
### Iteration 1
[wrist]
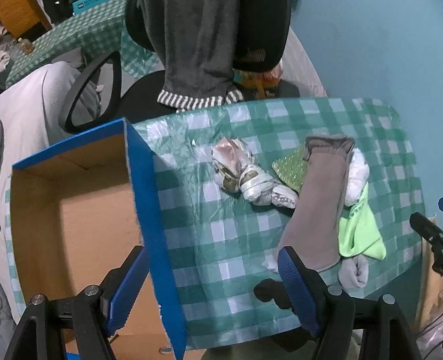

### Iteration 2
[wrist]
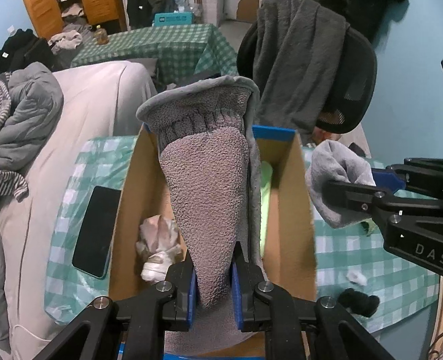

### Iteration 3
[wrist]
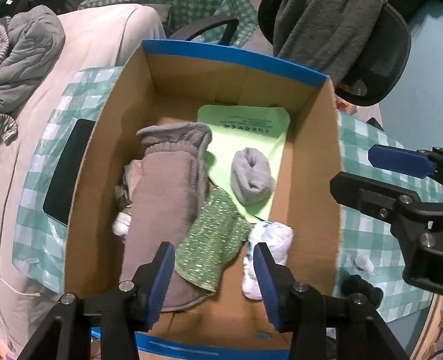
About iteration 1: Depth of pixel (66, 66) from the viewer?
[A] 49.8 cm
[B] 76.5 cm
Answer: B
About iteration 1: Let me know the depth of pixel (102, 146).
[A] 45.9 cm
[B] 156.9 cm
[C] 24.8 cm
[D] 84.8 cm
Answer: C
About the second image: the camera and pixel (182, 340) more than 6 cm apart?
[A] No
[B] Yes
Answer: B
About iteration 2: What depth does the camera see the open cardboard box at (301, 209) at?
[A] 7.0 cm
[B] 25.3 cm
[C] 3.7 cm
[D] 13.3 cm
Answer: B
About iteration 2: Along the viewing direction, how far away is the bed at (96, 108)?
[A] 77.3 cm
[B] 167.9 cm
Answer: A
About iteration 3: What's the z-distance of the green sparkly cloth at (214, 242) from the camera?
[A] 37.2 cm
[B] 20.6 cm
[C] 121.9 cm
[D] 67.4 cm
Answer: B
